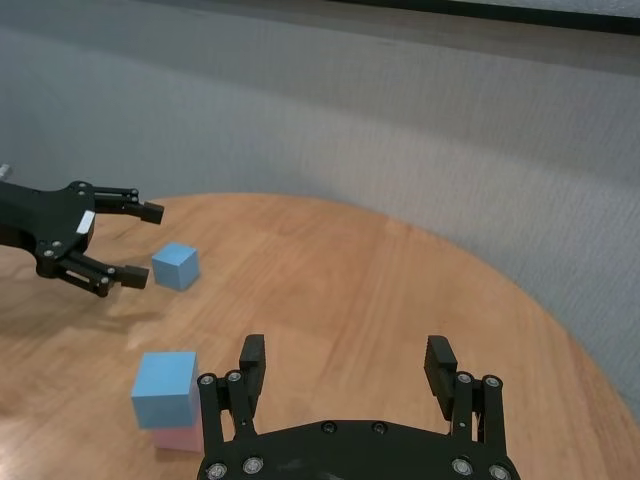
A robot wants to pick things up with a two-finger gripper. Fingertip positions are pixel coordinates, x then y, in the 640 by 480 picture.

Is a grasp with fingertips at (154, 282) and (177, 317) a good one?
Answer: No

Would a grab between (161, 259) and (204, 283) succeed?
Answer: Yes

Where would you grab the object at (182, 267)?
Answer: [[142, 278], [209, 267]]

